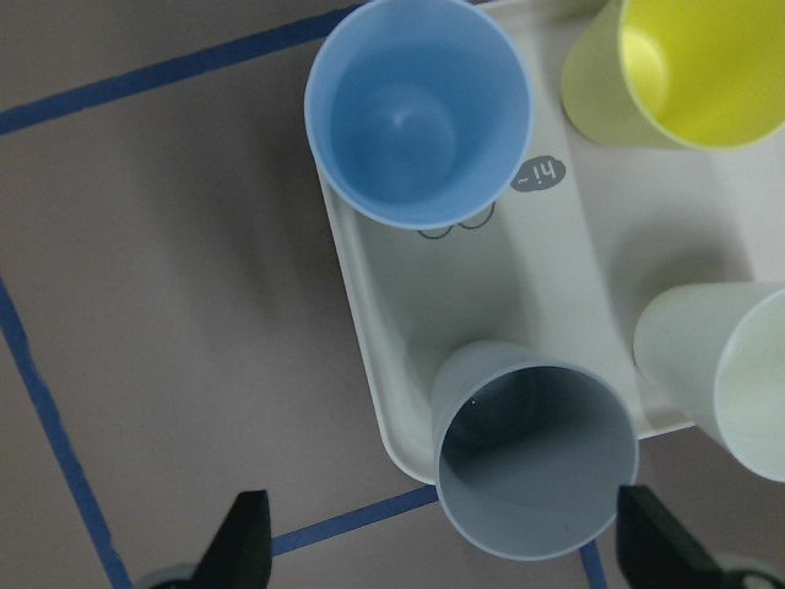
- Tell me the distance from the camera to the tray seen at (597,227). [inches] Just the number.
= 11.2
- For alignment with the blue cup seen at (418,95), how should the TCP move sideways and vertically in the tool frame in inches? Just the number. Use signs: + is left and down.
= [0.1, -5.4]
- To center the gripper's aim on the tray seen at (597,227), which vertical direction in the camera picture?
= up
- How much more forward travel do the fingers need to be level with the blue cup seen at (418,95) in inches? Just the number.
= 4.4
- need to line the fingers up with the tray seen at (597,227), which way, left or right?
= right
